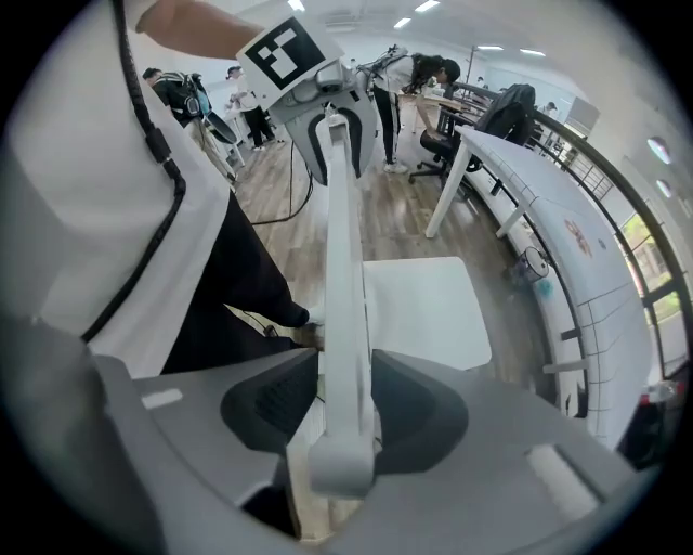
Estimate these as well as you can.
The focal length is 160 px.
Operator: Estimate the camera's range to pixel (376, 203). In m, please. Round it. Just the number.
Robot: 1.36
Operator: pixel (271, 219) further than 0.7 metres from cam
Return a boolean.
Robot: true
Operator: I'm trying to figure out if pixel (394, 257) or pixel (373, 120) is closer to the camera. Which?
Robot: pixel (373, 120)
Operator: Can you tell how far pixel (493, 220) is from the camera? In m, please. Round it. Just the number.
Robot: 1.21
